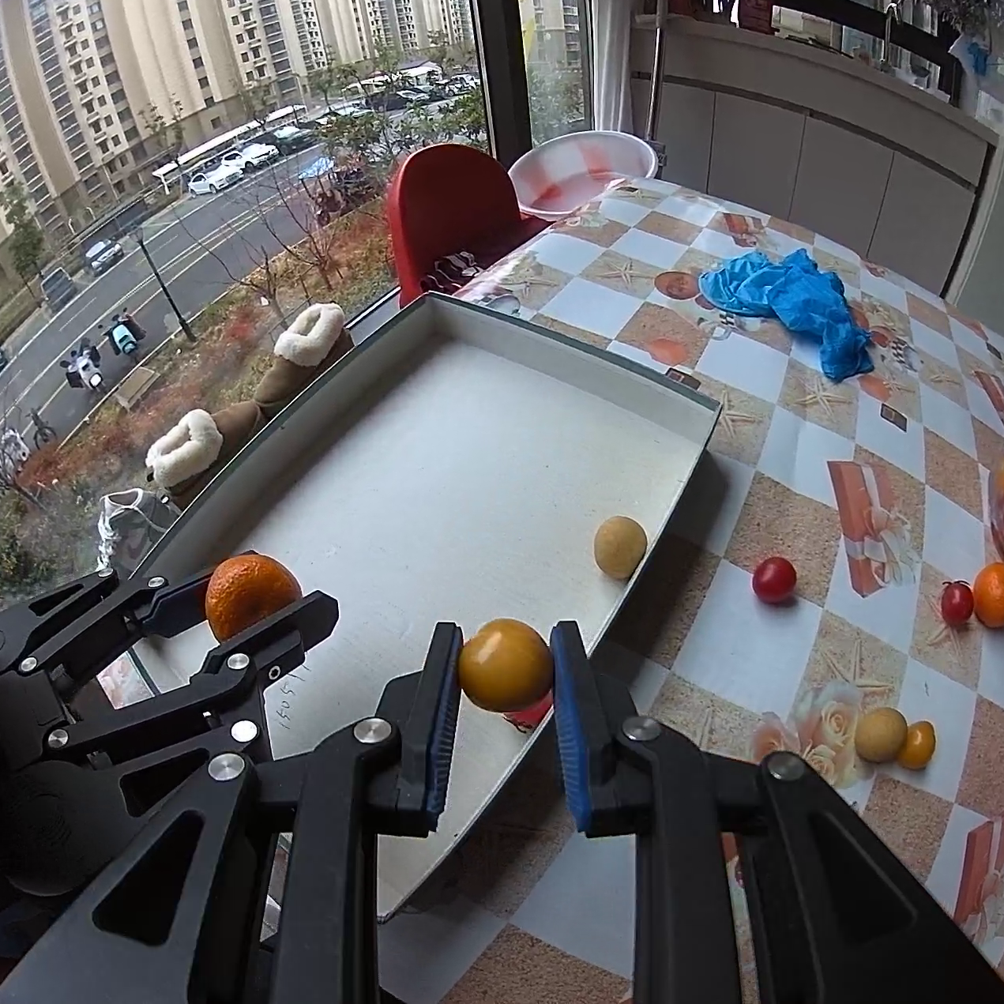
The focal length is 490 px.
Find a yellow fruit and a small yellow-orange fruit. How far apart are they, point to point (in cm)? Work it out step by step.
Yellow fruit: at (881, 734), depth ≈ 14.9 cm
Small yellow-orange fruit: at (505, 663), depth ≈ 10.6 cm
Difference in the image plane ≈ 17.6 cm
Depth difference = 14.9 − 10.6 = 4.3 cm
Straight-line distance = √(difference in the image plane² + depth difference²) = √(17.6² + 4.3²) = 18.1 cm
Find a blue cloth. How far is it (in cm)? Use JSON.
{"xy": [792, 298], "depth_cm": 31.0}
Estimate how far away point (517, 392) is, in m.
0.294
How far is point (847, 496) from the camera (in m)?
0.237
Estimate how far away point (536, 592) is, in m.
0.223
